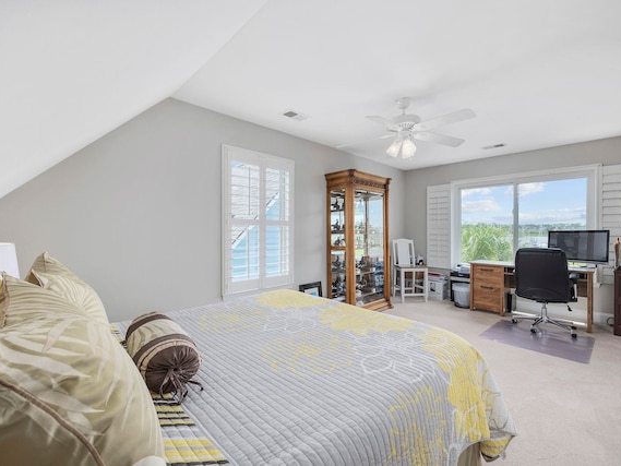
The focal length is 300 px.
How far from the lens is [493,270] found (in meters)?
4.61

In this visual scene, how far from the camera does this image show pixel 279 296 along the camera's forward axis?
8.16 ft

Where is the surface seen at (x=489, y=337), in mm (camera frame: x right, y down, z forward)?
(2150, 1259, 3621)

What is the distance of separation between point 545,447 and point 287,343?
67.0 inches

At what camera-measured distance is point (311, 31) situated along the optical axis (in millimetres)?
1959

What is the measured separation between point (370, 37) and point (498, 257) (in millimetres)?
4633

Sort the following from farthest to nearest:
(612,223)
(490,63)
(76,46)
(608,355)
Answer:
(612,223) > (608,355) > (490,63) > (76,46)

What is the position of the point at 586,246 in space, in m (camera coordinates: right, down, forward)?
(3.74, 0.18, 4.08)

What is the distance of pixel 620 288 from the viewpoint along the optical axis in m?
3.61

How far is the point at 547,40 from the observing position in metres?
2.04

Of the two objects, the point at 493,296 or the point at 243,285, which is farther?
the point at 493,296

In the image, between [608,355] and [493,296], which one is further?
[493,296]

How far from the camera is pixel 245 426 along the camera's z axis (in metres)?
0.89

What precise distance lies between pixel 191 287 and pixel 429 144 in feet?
12.1

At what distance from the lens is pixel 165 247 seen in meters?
2.94

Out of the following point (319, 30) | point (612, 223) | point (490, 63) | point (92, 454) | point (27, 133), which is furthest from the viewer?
point (612, 223)

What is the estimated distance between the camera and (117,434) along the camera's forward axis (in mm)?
506

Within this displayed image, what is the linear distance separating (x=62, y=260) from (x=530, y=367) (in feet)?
13.8

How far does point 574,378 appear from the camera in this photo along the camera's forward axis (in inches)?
103

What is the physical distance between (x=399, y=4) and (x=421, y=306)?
14.6 feet

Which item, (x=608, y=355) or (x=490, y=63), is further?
(x=608, y=355)

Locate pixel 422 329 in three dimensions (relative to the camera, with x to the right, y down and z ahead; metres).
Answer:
(0.63, 0.54, 1.70)

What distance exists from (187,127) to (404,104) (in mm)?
2175
